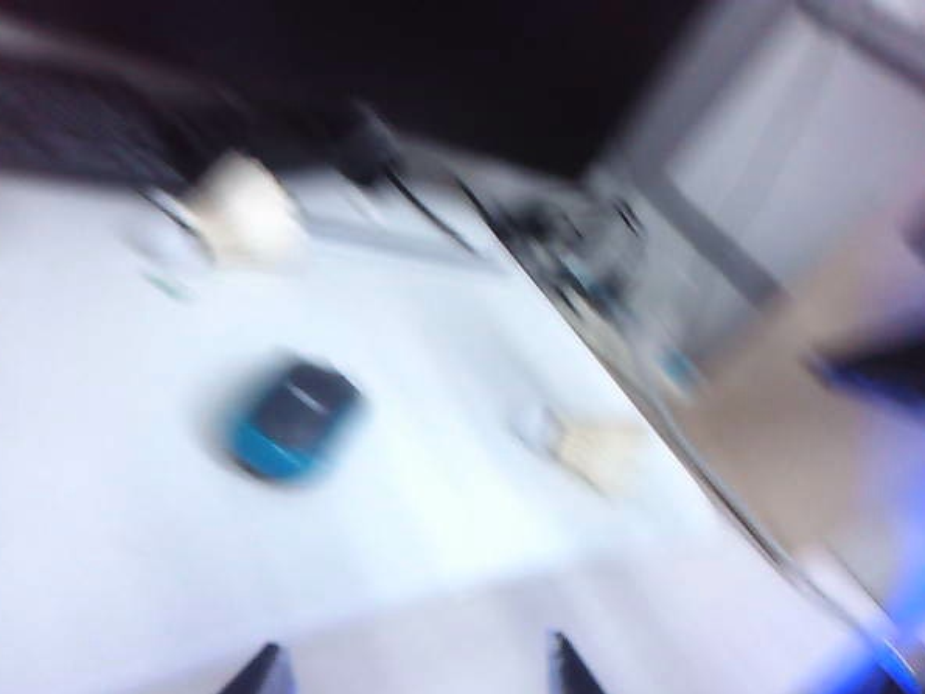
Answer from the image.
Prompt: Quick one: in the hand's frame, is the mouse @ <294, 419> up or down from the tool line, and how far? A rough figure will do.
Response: 11cm down.

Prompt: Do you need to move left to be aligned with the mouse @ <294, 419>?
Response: Yep.

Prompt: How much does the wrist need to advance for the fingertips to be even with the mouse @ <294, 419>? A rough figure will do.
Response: 23cm.

